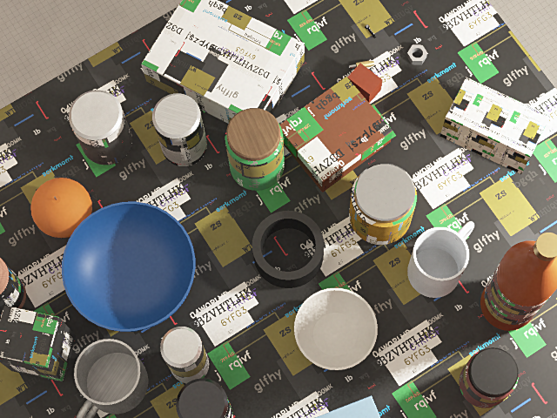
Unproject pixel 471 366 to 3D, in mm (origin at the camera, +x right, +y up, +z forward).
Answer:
(249, -203, 1576)

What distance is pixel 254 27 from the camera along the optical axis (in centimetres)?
176.1

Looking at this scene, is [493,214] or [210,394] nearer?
[210,394]

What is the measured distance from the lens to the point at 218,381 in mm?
1672

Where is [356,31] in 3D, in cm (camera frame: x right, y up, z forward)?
(11.6, 26.5, 182.5)

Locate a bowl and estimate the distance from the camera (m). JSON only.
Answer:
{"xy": [128, 266], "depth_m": 1.719}

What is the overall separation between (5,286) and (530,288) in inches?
26.64

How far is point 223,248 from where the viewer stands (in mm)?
1729

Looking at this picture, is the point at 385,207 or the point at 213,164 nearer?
the point at 385,207

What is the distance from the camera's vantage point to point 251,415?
165.7 centimetres

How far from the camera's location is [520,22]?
2818 millimetres

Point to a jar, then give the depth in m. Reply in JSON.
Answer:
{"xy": [382, 204], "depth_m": 1.626}

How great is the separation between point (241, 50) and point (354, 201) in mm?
286

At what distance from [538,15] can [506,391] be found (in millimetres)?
1462

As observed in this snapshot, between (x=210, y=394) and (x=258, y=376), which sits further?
(x=258, y=376)

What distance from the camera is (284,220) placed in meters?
1.70

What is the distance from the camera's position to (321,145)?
1.72 meters

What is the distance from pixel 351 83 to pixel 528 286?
427mm

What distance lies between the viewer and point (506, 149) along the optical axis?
66.81 inches
